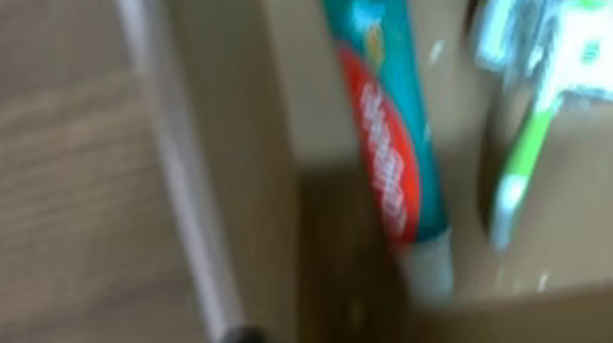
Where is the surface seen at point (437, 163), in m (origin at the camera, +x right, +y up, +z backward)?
(0.046, 0.003, -0.234)

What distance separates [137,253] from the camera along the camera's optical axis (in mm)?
261

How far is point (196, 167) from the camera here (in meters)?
0.14

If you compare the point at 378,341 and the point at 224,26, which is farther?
the point at 378,341

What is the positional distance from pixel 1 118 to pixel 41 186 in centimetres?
2.5

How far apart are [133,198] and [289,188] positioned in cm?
6.1

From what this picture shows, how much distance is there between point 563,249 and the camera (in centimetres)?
24.0

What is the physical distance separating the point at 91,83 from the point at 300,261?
3.51 inches

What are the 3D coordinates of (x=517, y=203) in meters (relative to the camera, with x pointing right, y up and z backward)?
(0.070, -0.011, -0.219)

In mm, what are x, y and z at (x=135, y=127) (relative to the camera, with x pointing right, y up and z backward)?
(-54, 15, -243)

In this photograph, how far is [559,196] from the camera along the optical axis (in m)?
0.23

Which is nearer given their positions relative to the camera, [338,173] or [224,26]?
[224,26]

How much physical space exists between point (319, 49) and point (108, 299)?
0.396ft

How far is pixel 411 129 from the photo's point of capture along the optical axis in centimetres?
21.3

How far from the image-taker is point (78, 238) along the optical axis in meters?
0.26

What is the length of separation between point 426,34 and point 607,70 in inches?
2.35

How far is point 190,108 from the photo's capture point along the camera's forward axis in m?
0.14

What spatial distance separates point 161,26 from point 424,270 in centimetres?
14.4

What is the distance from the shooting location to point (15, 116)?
246 mm

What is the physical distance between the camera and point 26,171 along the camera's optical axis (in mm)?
253
